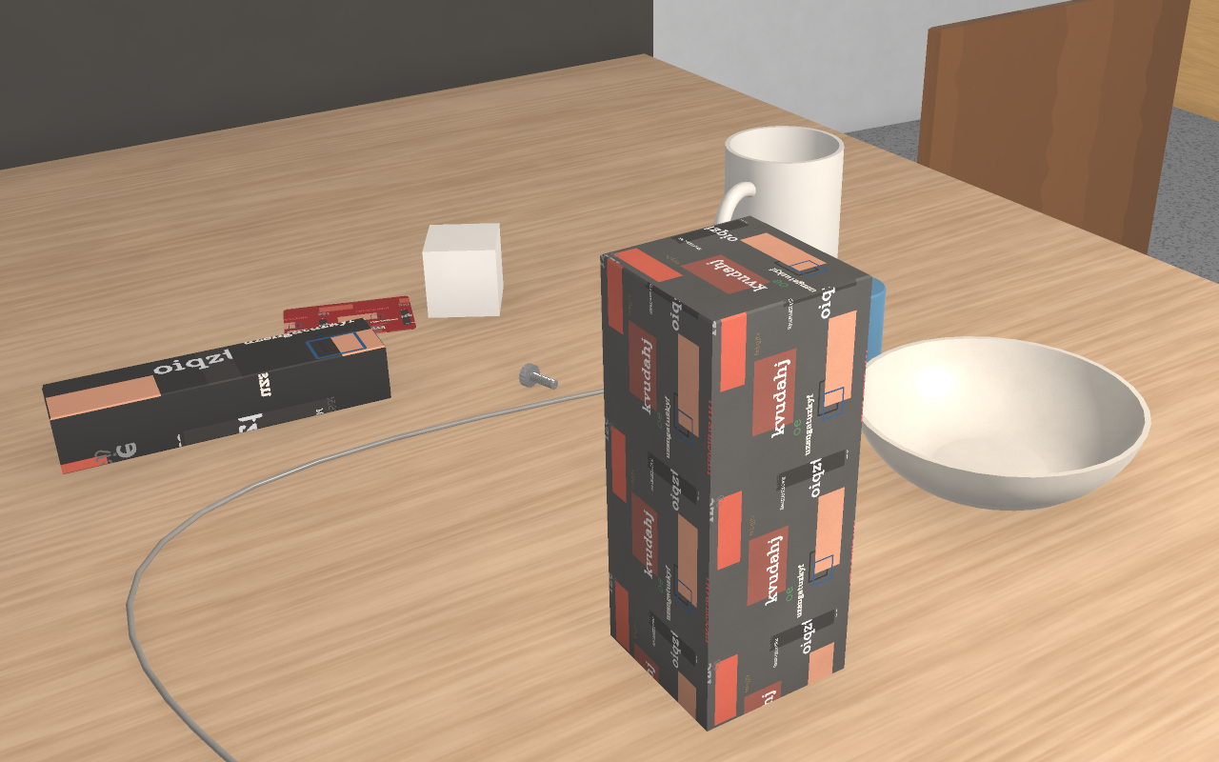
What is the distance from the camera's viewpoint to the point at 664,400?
1.751 feet

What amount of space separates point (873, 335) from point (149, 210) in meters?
0.617

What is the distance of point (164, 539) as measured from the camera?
708 mm

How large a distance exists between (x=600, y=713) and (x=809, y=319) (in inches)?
7.73

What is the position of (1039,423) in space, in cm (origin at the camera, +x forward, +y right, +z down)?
(77.7, 24.0, 2.4)

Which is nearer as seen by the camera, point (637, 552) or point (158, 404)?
point (637, 552)

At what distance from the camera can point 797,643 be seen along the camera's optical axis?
58.6cm

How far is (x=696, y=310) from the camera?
0.499 metres

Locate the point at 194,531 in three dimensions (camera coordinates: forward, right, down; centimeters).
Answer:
(71.9, -21.4, 7.8)

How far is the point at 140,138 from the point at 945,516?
2.890 feet

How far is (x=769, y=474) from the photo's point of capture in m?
0.536

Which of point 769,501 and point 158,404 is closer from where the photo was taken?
point 769,501

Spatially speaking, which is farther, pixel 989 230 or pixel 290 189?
pixel 290 189

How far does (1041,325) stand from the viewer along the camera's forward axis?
0.910 meters

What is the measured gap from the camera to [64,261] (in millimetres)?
1043

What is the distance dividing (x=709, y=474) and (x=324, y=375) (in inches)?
14.22

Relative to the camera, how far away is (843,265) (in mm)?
532

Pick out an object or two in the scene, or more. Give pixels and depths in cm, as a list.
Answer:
- bowl (1001, 420): 78.6 cm
